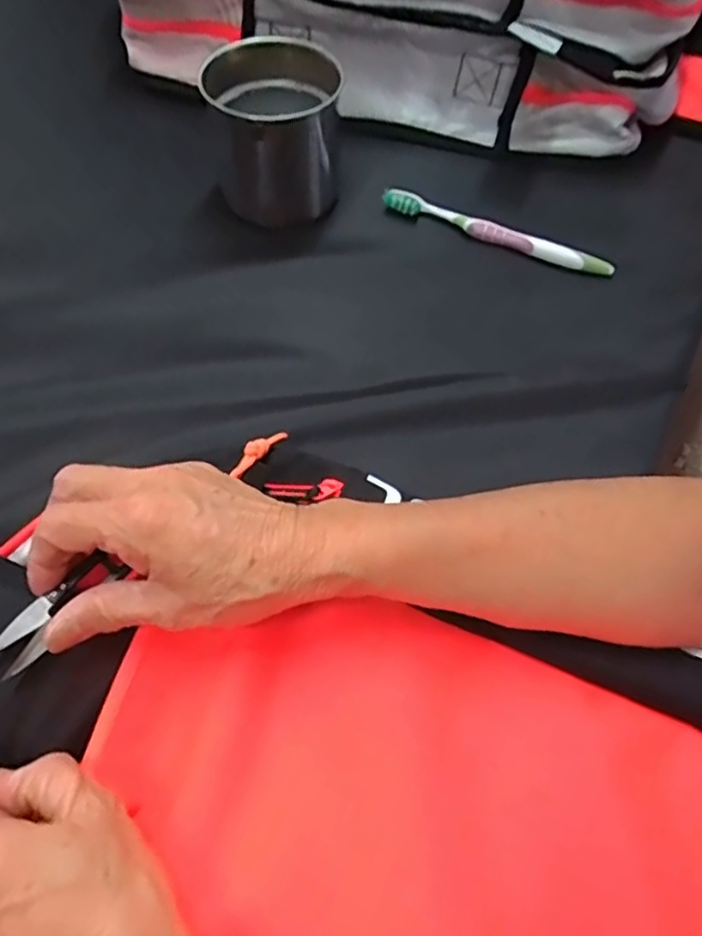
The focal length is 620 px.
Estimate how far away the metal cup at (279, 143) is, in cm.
49.0
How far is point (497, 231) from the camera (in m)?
0.49
